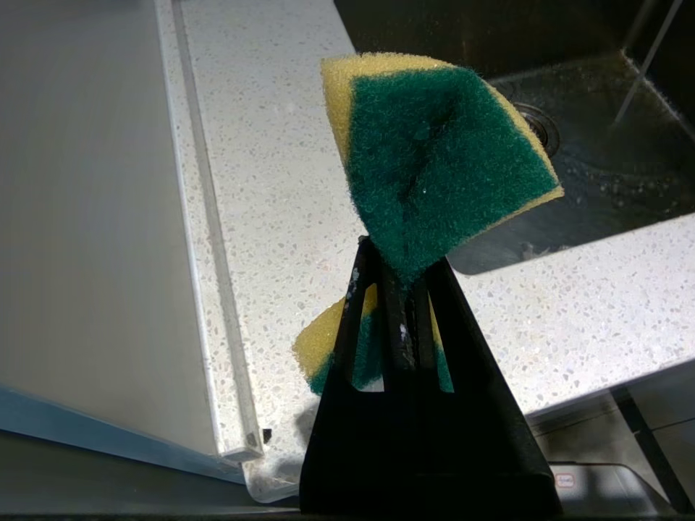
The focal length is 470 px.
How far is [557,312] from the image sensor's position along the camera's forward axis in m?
0.32

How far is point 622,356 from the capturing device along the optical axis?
0.988 ft

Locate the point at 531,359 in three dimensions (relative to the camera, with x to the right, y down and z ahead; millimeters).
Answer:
(121, 65, 304)

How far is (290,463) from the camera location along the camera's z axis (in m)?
0.28

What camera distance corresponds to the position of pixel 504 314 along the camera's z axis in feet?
1.05

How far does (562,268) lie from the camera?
0.33 meters

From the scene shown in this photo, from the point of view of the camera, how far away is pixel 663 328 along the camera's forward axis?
30.8 cm

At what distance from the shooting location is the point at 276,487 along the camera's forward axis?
278 millimetres

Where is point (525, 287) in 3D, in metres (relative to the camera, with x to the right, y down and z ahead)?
(0.125, 0.019, 0.327)

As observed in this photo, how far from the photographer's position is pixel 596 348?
30.5 cm

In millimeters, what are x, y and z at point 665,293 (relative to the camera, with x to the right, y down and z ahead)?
(222, 23, 319)

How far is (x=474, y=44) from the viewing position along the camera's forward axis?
655 millimetres
